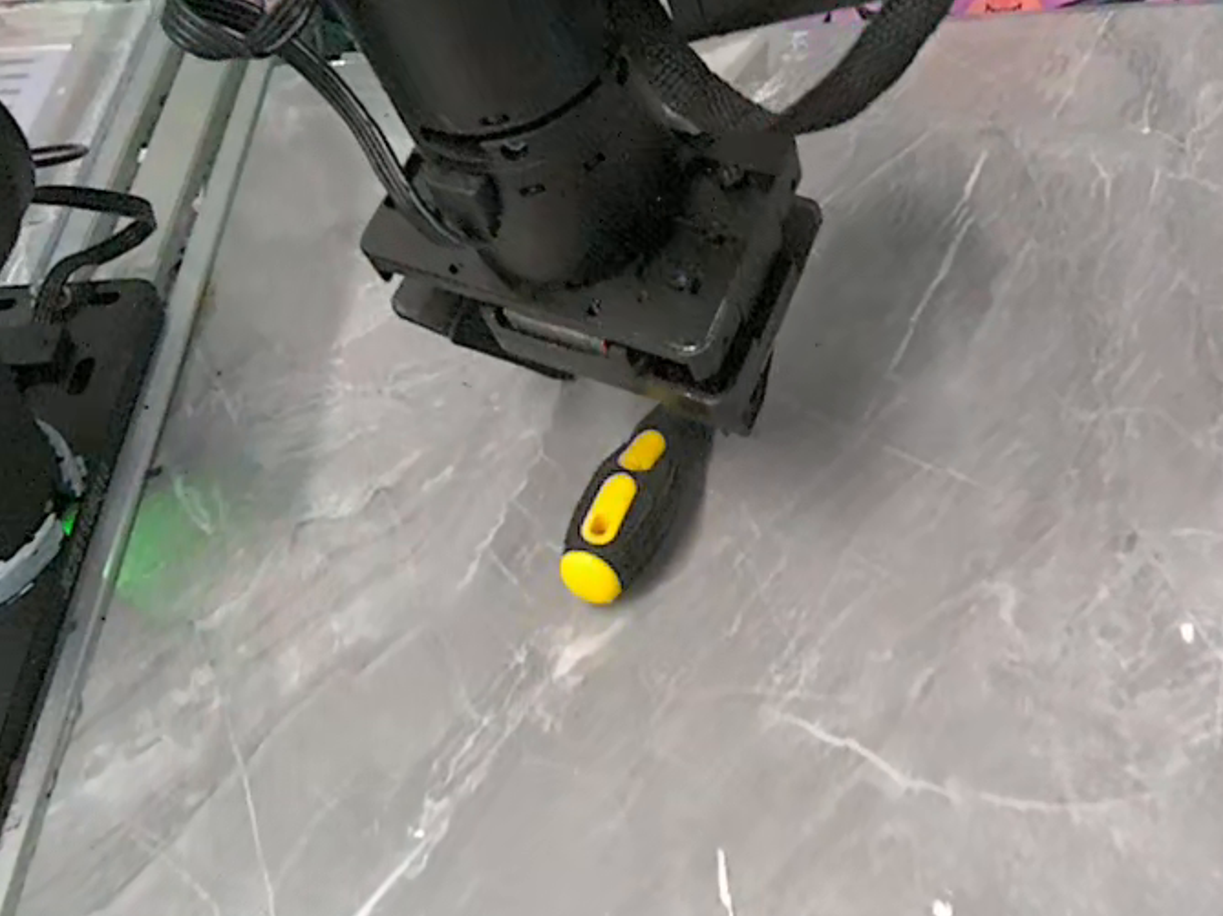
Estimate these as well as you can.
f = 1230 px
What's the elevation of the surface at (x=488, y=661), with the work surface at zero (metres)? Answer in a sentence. Relative to the work surface, the height of the surface at (x=488, y=661) is 0.000 metres.
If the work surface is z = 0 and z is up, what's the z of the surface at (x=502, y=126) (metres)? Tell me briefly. The surface at (x=502, y=126) is 0.150 metres above the work surface.
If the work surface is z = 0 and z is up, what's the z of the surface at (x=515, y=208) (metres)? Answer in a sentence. Measured up from the work surface, the surface at (x=515, y=208) is at 0.127 metres.
